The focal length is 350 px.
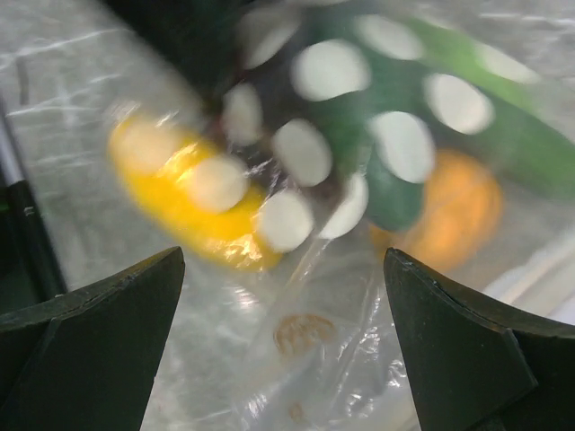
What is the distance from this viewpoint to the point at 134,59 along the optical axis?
29.1cm

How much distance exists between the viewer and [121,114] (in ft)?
0.928

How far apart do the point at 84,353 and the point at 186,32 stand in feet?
0.450

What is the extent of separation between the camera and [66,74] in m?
0.298

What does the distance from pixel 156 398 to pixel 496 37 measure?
0.347 metres

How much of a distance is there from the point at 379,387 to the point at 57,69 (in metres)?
0.356

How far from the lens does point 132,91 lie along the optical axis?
28.6 cm

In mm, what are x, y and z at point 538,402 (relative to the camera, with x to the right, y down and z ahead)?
(41, 32, 58)

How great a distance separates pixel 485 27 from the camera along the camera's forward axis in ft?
0.831

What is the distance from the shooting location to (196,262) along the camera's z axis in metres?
0.251

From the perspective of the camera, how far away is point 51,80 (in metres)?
0.299

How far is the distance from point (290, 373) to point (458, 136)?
0.188 meters

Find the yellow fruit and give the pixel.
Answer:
(172,198)

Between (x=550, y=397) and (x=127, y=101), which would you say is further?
(x=127, y=101)

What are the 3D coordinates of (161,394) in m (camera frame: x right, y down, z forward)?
(-0.090, 0.123, 0.238)

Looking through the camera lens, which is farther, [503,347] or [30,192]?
[30,192]

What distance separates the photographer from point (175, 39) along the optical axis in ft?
0.522
